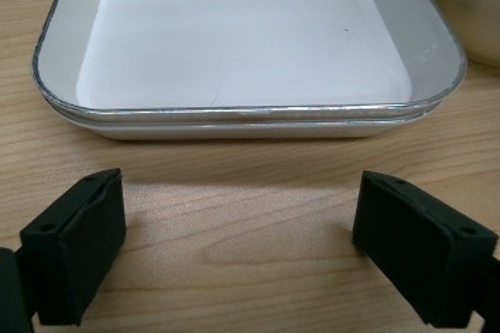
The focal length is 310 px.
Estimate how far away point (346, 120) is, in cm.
10.2
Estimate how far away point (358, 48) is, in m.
0.14
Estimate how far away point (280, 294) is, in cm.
9.4
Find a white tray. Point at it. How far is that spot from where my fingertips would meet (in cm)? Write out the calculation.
Where the fingertips would meet: pixel (236, 190), depth ≈ 11.4 cm
White tray: pixel (157, 68), depth ≈ 13.0 cm
Forward = object depth − fingertip depth = 13.0 − 11.4 = 1.6 cm
Right of the fingertips ≈ -3.2 cm
Down from the fingertips ≈ -5.1 cm
Straight-line distance = √(forward² + right² + down²) = √(1.6² + (-3.2)² + (-5.1)²) = 6.2 cm
